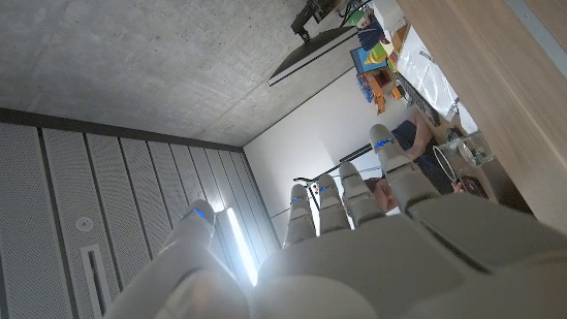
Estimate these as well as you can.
Which of the two, the surface at (126, 263) or the surface at (486, 27), is further from the camera?
A) the surface at (126, 263) B) the surface at (486, 27)
A
I want to know how far the surface at (217, 203) is from the camera.
A) 10.3 feet B) 4.1 feet C) 6.5 feet D) 2.6 feet
C
the depth at the surface at (347, 68)?
A) 3.7 feet B) 33.0 feet C) 15.9 feet D) 7.6 feet
D
Estimate, in the real 3D scene, the distance from the surface at (126, 263) to the surface at (486, 27).
A) 5.1 feet B) 8.1 feet
A
